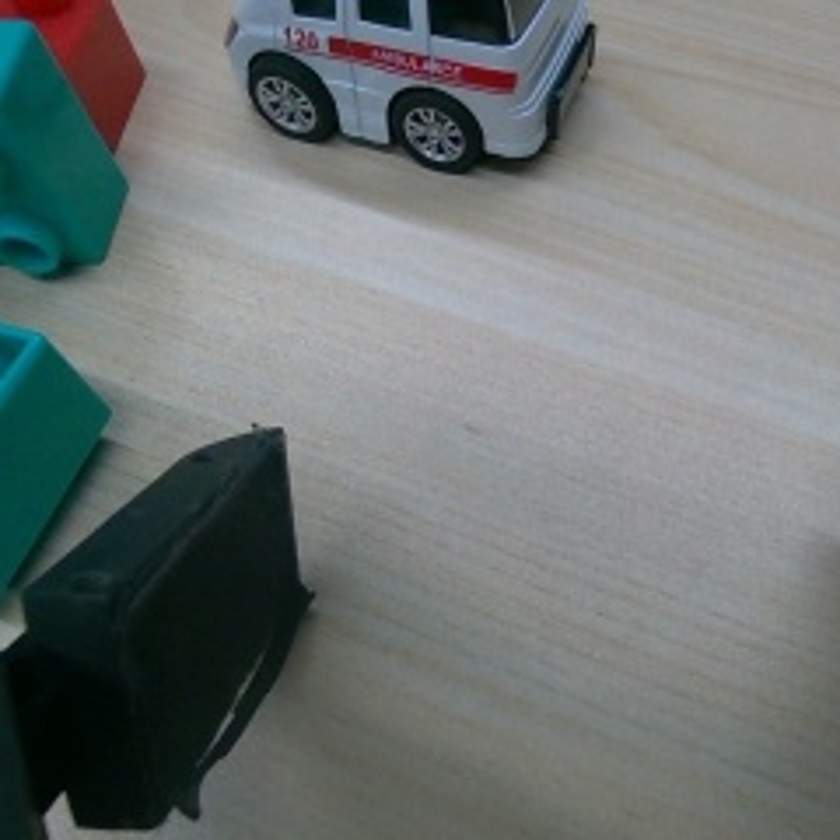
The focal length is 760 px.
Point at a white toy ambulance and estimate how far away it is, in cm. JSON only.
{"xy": [449, 78], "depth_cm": 12.4}
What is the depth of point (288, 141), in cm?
14.3
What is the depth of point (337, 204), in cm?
13.6
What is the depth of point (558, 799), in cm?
9.0
